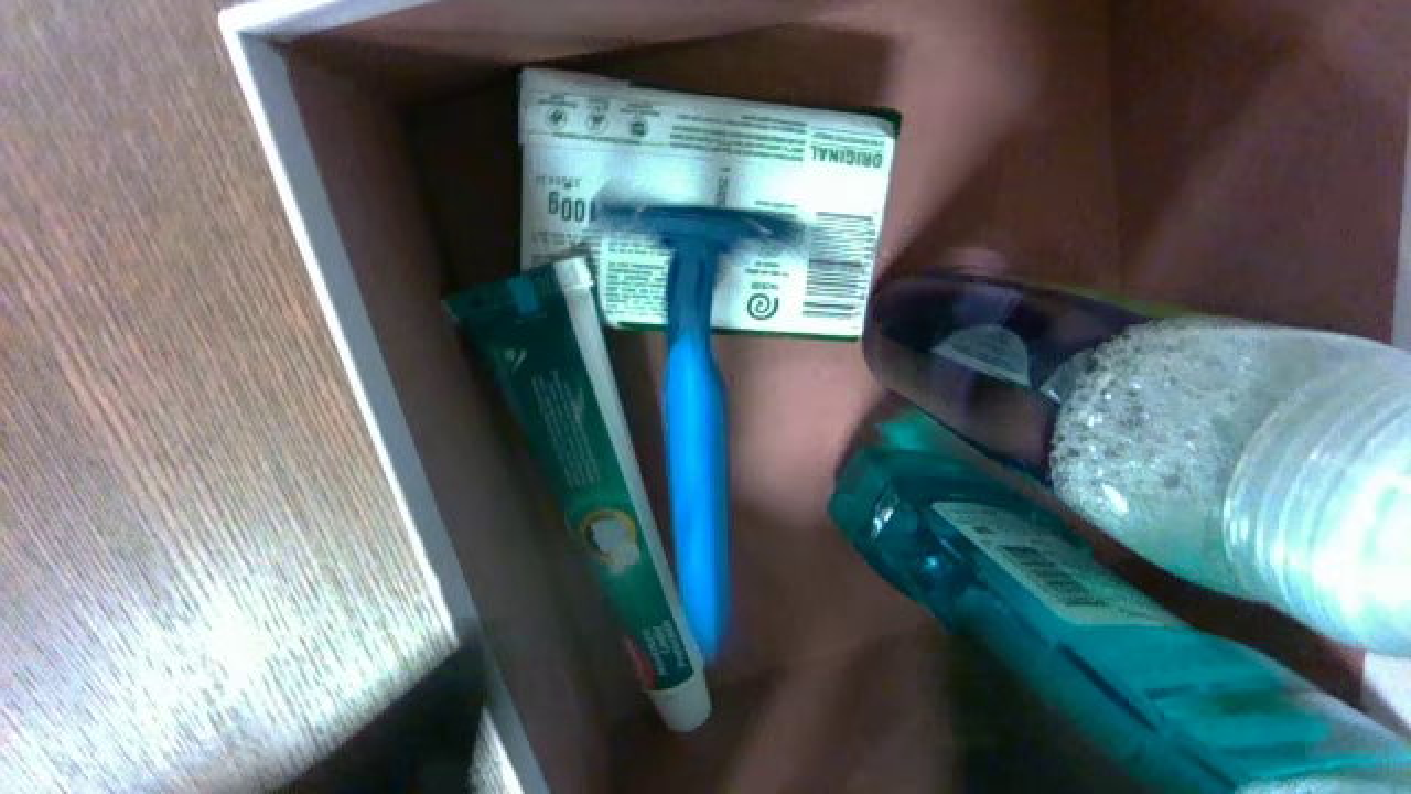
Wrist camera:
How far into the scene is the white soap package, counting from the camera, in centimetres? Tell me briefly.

I'd say 15.8 cm.

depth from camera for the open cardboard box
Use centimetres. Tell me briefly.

17.3 cm or so.

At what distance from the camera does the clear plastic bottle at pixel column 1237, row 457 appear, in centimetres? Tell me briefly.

I'd say 10.6 cm.

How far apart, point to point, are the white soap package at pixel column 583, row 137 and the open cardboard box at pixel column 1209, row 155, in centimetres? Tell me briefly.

Looks like 15.1 cm.

